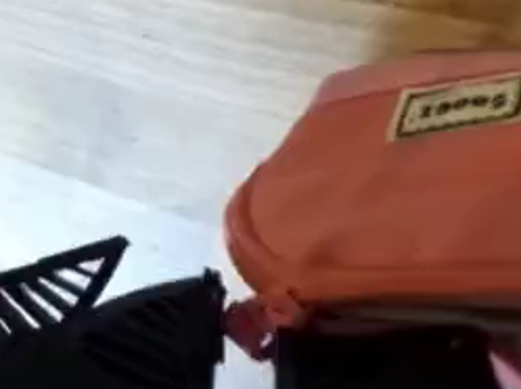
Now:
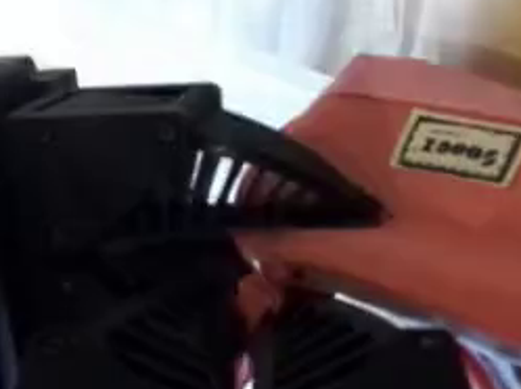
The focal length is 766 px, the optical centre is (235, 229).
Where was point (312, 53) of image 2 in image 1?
out of view
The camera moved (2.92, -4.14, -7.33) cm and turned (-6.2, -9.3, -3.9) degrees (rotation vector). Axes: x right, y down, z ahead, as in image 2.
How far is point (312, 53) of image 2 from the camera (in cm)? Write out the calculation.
In image 1: out of view, so can't triangulate
Estimated depth: about 31.6 cm
